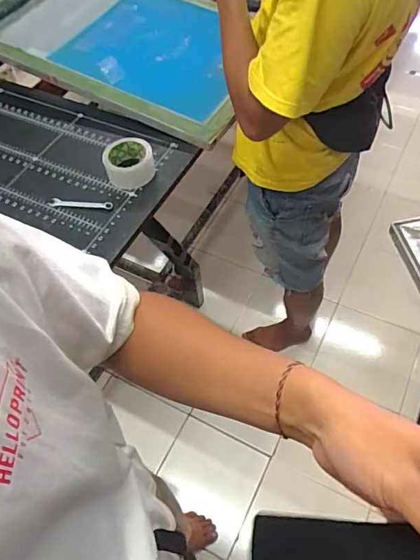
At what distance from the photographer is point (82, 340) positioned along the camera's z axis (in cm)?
37.5

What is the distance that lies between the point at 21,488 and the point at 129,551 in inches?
7.50

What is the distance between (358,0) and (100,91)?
60.4cm

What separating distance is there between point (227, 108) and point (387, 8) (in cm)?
40.7

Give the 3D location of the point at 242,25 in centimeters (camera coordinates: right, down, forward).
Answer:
(5.1, -39.9, 71.4)

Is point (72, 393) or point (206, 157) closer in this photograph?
point (72, 393)

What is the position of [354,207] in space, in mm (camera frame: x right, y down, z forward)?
(585, -296, 1863)

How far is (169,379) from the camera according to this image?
1.322 ft

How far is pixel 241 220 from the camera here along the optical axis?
5.998ft

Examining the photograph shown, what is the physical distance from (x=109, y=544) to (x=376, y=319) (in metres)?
1.362

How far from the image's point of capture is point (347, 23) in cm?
61.5

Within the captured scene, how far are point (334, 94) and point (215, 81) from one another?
37.5cm

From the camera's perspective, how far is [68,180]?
93.3cm

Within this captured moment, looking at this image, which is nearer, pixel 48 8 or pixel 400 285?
pixel 48 8

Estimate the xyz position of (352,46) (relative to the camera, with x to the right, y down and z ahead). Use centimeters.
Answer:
(20.4, -33.4, 65.4)

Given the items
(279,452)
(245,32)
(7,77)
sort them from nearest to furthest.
(245,32) → (7,77) → (279,452)

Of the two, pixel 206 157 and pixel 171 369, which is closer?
pixel 171 369

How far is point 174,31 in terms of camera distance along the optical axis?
1.137 m

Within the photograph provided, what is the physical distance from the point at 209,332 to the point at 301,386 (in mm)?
101

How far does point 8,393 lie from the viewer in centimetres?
28.0

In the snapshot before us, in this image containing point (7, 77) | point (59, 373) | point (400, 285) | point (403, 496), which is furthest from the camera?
point (400, 285)

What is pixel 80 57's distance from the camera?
1100mm

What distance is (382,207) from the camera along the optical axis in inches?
72.89
